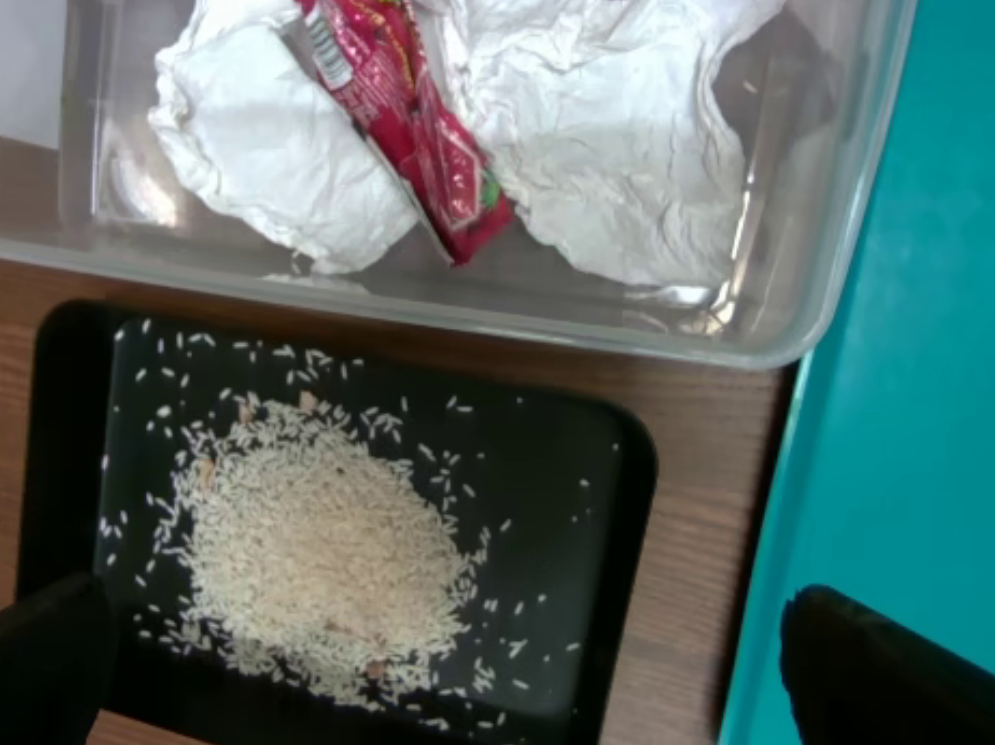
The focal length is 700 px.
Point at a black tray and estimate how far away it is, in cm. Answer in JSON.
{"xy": [552, 440], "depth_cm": 30.2}
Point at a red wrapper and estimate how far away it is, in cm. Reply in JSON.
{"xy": [360, 22], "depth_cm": 26.7}
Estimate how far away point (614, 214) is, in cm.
27.1
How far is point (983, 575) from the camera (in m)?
0.271
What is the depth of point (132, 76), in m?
0.322
